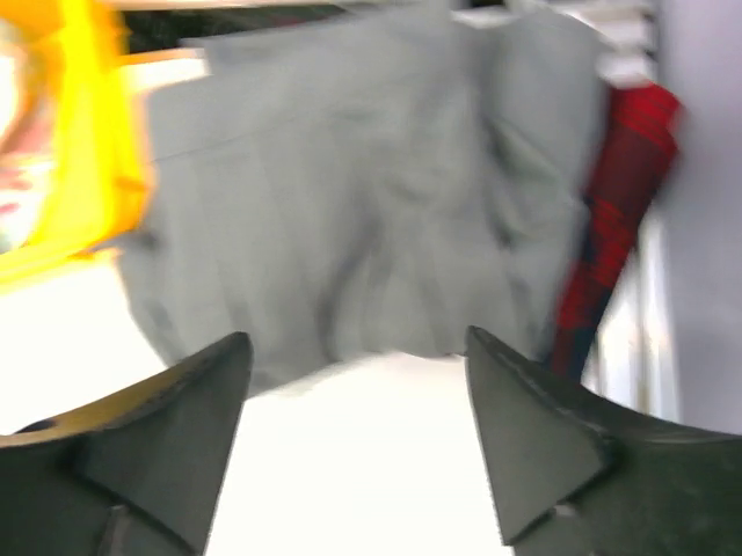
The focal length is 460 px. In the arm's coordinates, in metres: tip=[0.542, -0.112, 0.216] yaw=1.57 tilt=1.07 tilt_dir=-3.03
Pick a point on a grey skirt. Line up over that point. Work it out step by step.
Grey skirt: at (349, 209)
Where the gripper would land: (405, 351)
Offset right in the image ≈ -0.024 m
Offset up in the image ≈ 0.075 m
Image right, in the arm's axes = (cos(yaw), sin(yaw)) = (cos(1.57), sin(1.57)) = (0.001, 1.000)
Image up, in the arm's axes = (-sin(yaw), cos(yaw)) = (-1.000, 0.001)
Move = offset right × image right + offset up × image up = -0.024 × (0.001, 1.000) + 0.075 × (-1.000, 0.001) = (-0.075, -0.024) m
New position = tip + move = (0.542, -0.112) + (-0.075, -0.024) = (0.467, -0.136) m
Length of the move = √((-0.075)² + (-0.024)²) = 0.079 m
Lined up to begin with (within 0.02 m)? 0.079 ≥ 0.02, so no
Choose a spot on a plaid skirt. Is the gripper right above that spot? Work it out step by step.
Plaid skirt: at (610, 197)
Where the gripper would land: (405, 351)
Offset right in the image ≈ 0.129 m
Offset up in the image ≈ 0.097 m
Image right, in the arm's axes = (cos(yaw), sin(yaw)) = (cos(1.57), sin(1.57)) = (0.001, 1.000)
Image up, in the arm's axes = (-sin(yaw), cos(yaw)) = (-1.000, 0.001)
Move = offset right × image right + offset up × image up = 0.129 × (0.001, 1.000) + 0.097 × (-1.000, 0.001) = (-0.097, 0.129) m
New position = tip + move = (0.542, -0.112) + (-0.097, 0.129) = (0.445, 0.017) m
Length of the move = √((-0.097)² + 0.129²) = 0.161 m
Lined up (within 0.02 m)? 0.161 ≥ 0.02, so no
